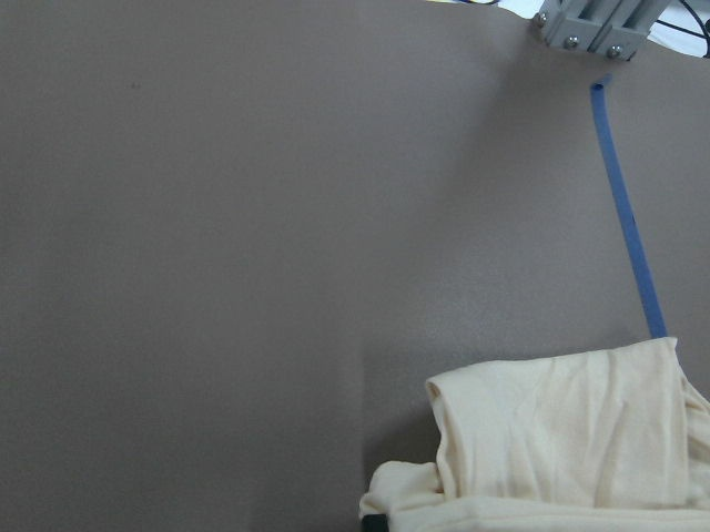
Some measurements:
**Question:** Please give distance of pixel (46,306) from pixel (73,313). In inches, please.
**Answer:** Approx. 0.4 inches

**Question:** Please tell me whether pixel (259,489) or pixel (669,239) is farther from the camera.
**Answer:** Pixel (669,239)

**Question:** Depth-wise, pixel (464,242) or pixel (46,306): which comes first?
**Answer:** Pixel (46,306)

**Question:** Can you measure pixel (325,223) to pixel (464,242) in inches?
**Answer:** Approx. 2.8 inches

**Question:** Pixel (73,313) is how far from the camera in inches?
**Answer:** Approx. 8.4 inches

